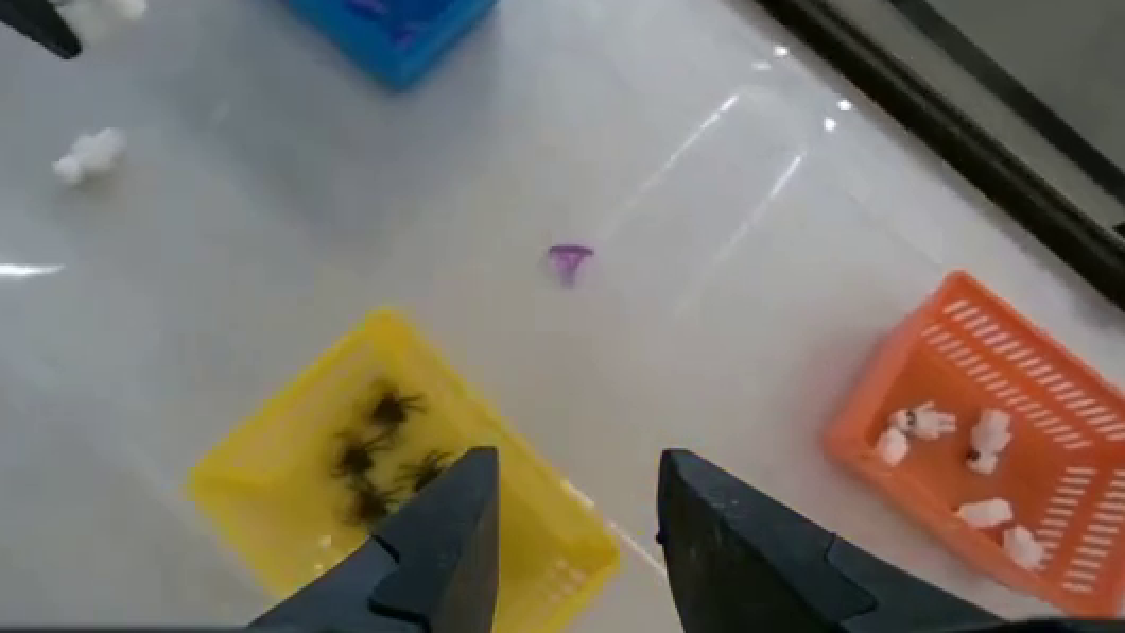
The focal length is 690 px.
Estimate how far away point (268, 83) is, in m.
0.373
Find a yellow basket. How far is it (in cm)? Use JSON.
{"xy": [264, 487], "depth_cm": 32.3}
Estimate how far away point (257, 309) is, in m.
0.349
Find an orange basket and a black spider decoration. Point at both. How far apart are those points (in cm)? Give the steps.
Orange basket: at (1094, 457), depth: about 37.7 cm
Black spider decoration: at (395, 404), depth: about 34.5 cm
Difference across the image: about 38.0 cm
Depth difference = 37.7 - 34.5 = 3.2 cm
Distance = sqrt(difference across the image^2 + depth difference^2) = sqrt(38.0^2 + 3.2^2) = 38.1 cm
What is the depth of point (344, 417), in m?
0.340
